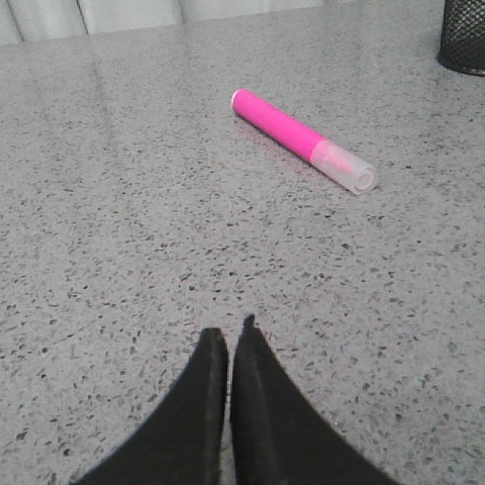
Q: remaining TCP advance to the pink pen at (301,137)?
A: 170mm
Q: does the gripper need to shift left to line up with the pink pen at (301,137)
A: no
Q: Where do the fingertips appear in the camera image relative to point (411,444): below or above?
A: above
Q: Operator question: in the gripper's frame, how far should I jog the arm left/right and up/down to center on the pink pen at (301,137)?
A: 41mm right and 20mm up
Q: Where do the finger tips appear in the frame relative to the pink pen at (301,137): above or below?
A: below
